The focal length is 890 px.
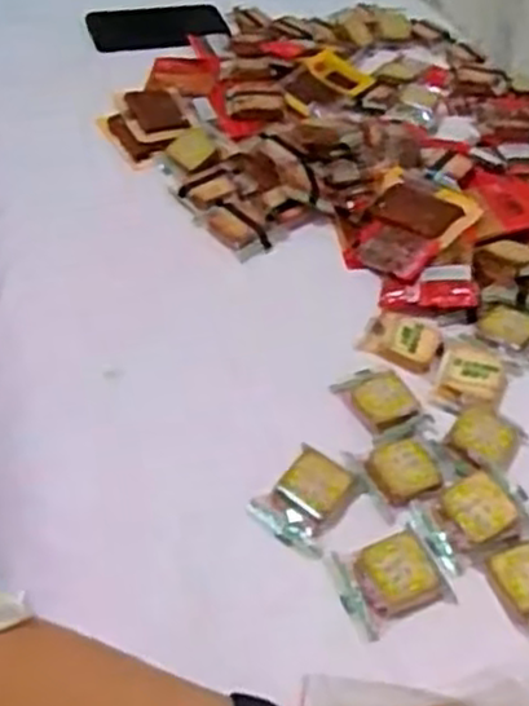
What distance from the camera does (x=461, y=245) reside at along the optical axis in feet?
2.311

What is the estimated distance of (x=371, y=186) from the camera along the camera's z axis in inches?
29.41

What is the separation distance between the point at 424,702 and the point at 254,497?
0.156 meters

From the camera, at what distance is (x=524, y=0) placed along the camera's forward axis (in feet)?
3.128

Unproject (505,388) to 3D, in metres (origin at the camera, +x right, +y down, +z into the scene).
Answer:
(0.168, 0.023, 0.635)

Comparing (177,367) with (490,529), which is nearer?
(490,529)

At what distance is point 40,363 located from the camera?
25.11 inches

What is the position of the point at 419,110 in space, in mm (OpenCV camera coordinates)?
(153, -239, 852)

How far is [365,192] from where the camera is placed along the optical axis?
0.745m

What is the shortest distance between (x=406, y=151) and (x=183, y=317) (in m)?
0.278

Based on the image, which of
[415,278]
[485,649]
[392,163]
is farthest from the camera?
[392,163]

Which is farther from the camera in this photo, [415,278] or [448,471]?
[415,278]

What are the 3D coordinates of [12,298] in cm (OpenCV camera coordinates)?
(-20.2, -4.5, 70.6)

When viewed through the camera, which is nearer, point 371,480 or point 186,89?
point 371,480

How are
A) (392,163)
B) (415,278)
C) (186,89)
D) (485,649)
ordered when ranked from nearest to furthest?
1. (485,649)
2. (415,278)
3. (392,163)
4. (186,89)

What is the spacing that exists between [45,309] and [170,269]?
0.333ft

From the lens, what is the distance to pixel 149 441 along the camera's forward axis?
0.582m

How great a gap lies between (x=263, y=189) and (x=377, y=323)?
17.1cm

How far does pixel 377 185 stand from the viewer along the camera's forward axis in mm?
748

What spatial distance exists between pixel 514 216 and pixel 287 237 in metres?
0.191

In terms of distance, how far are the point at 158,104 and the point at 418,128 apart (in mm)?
252

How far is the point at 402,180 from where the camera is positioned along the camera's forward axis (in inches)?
30.12

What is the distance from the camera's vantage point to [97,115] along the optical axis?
2.718ft
